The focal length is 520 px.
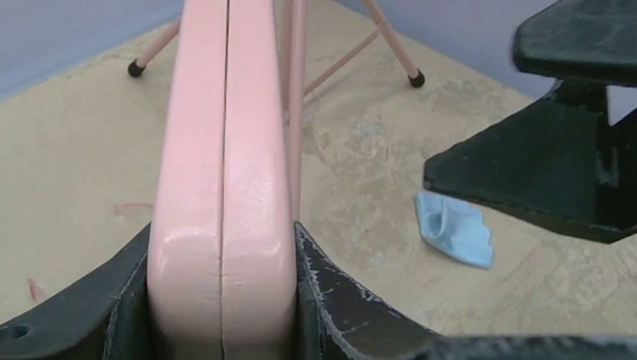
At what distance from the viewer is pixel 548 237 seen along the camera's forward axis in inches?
22.61

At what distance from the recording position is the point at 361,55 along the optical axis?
0.754m

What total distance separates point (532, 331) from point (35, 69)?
0.656 metres

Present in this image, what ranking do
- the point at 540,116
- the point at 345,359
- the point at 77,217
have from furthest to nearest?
the point at 77,217
the point at 540,116
the point at 345,359

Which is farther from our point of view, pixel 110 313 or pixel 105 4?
pixel 105 4

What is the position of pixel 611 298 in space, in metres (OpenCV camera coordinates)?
(0.278, 0.113, 0.535)

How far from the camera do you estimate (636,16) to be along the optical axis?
0.432 feet

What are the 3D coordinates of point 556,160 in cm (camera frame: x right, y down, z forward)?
(9.7, -0.8, 22.4)

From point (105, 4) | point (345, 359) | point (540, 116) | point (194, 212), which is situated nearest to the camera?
point (345, 359)

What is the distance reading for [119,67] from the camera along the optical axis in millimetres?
672

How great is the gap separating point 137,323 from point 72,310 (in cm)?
1.5

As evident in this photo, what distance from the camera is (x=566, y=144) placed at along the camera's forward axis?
0.744 feet

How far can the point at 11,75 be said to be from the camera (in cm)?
62.5

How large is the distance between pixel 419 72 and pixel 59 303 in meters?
0.666

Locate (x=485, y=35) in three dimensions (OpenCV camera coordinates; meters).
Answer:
(0.234, -0.206, 0.747)

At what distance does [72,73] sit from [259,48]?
24.06 inches

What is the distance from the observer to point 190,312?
9.3 centimetres

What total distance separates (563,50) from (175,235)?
0.100m

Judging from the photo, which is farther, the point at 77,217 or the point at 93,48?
the point at 93,48

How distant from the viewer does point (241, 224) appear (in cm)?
9.9

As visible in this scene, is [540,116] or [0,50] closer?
[540,116]

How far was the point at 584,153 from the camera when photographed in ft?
0.741
